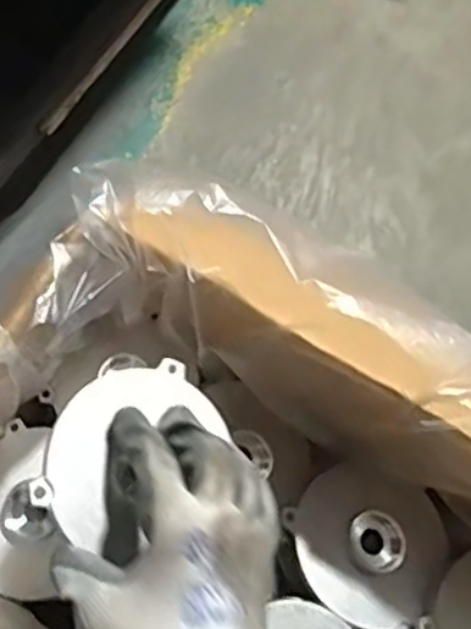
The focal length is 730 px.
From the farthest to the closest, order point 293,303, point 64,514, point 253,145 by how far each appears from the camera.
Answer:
1. point 253,145
2. point 293,303
3. point 64,514

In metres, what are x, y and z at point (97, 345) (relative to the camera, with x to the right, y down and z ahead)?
(-0.106, 0.023, 0.551)

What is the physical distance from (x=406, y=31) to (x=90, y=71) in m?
0.75

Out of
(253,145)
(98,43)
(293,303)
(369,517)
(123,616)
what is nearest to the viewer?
(123,616)

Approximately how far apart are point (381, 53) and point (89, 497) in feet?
4.54

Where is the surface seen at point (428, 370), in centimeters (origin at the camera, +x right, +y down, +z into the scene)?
(11.1, 3.1, 45.0)

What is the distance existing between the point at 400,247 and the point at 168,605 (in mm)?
1182

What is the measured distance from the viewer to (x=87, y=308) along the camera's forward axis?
1.463 ft

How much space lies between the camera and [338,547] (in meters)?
0.56

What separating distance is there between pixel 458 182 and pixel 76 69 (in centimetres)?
79.0

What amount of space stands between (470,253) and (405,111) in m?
0.33

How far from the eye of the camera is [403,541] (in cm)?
54.6

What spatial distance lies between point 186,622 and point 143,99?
4.147 ft

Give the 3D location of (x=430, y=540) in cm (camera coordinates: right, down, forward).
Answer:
(13.9, 16.3, 57.1)

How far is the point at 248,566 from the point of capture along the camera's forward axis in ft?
1.19

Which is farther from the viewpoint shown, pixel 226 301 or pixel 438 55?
pixel 438 55

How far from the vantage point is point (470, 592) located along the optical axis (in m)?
0.55

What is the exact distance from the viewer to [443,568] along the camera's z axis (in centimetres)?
55.9

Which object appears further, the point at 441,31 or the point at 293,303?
the point at 441,31

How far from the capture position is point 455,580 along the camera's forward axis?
55.4 cm

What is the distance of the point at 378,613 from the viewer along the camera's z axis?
54.2 cm

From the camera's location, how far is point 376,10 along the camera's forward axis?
1575 mm

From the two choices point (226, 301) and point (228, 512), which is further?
point (226, 301)
